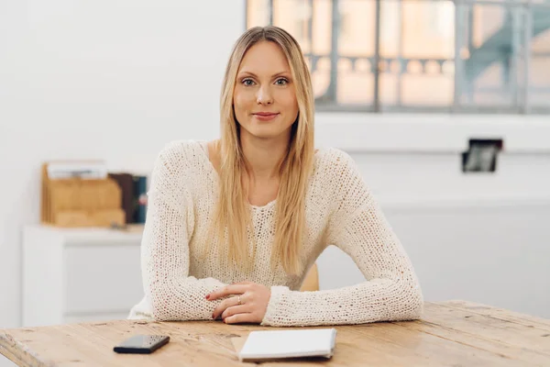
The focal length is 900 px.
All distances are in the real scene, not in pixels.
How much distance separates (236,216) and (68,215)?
5.46ft

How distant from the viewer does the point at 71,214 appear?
3.82m

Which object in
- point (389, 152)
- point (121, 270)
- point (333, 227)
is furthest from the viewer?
point (389, 152)

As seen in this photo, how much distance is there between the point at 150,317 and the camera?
2.25 metres

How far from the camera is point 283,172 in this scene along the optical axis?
7.86ft

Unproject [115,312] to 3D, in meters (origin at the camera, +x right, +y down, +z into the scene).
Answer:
(-0.65, 0.52, 3.65)

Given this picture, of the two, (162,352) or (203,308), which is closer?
(162,352)

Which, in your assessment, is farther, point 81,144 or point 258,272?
point 81,144

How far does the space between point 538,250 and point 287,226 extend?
2.88 m

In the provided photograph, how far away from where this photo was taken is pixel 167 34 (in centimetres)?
418

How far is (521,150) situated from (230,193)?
3.10 metres

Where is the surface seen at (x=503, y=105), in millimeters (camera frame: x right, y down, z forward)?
(1346, -461, 5301)

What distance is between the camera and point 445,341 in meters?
1.86

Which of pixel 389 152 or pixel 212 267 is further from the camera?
pixel 389 152

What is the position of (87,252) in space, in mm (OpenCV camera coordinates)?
(-748, 276, 3596)

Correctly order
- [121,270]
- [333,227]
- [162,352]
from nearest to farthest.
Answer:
1. [162,352]
2. [333,227]
3. [121,270]

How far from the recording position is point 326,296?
210 cm

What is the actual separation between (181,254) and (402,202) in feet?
8.42

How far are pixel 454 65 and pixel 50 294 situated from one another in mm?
2655

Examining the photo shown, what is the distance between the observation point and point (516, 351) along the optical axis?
5.86 feet

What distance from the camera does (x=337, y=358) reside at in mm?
1690

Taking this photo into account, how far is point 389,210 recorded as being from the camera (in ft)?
14.9

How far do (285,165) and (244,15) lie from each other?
2.30 metres
